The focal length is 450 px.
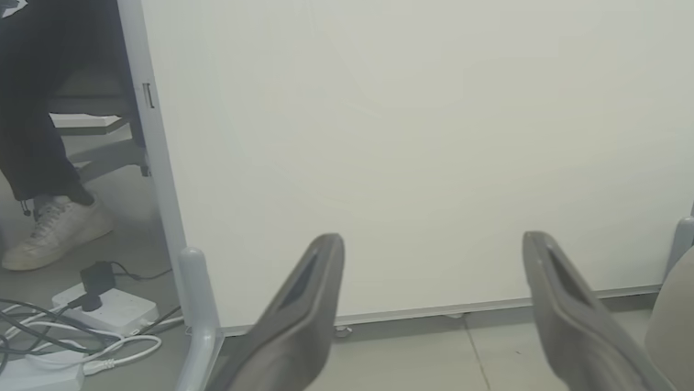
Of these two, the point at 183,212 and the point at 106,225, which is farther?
the point at 106,225

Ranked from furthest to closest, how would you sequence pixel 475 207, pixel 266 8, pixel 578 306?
pixel 475 207 > pixel 266 8 > pixel 578 306

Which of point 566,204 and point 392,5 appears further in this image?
point 566,204

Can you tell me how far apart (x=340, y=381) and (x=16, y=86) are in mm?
932

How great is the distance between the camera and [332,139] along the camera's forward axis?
0.701 metres

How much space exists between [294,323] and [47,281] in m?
1.299

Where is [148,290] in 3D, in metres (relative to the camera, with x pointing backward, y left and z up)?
(-1.129, 0.440, -0.214)

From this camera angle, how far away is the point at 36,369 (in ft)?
2.808

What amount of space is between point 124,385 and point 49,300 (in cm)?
38.8

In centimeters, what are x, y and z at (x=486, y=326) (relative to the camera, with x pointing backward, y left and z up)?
(-88.1, -27.7, -26.4)

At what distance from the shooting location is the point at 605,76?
67.4cm

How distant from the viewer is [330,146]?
2.315 ft

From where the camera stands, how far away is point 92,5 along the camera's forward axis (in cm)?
110.3

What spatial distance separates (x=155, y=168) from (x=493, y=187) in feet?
1.709

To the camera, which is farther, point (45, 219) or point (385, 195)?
point (45, 219)

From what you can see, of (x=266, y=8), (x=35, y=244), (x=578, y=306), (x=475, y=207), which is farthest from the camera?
(x=35, y=244)

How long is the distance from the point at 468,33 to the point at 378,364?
0.581m

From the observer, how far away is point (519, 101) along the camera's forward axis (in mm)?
687

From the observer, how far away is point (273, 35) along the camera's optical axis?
2.089ft

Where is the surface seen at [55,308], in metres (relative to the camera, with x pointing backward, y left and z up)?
(-1.008, 0.568, -0.223)

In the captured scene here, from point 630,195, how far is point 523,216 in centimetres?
21.5

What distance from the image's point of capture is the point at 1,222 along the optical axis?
1.477 meters

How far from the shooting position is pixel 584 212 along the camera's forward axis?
0.773 metres
